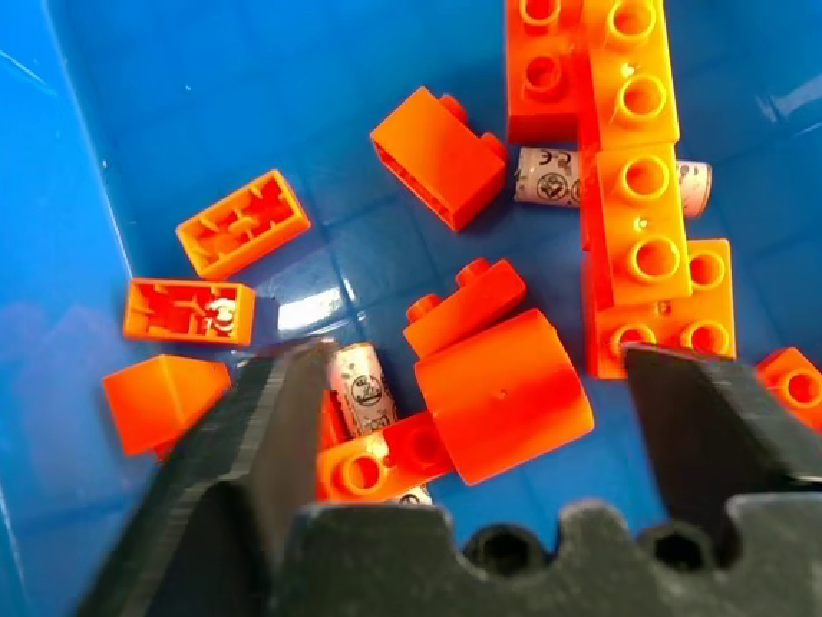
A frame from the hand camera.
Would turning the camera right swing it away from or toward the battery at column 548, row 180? toward
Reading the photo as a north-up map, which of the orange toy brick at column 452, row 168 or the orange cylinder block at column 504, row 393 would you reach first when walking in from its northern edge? the orange toy brick
